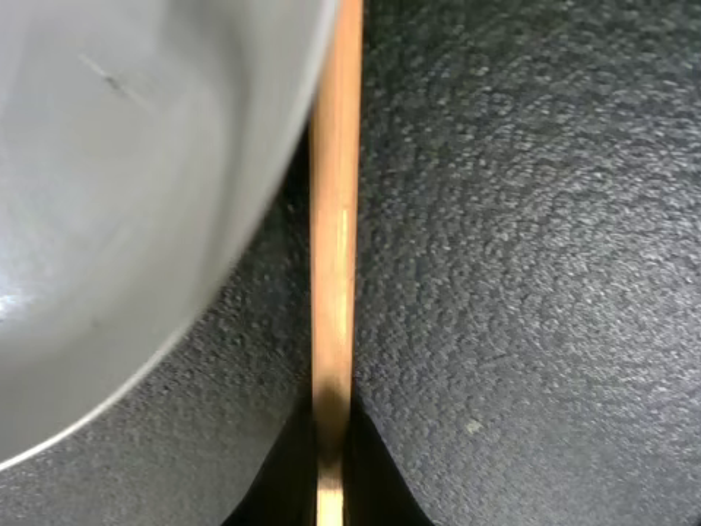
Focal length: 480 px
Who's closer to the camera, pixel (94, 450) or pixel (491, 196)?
Pixel (491, 196).
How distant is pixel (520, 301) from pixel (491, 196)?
~0.9 in.
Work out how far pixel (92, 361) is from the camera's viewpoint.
~3.3 in.
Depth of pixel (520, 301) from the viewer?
~3.4 in.
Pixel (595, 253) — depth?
~3.3 in.
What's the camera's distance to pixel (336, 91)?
~2.7 in.
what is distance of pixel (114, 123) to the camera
~2.7 in.
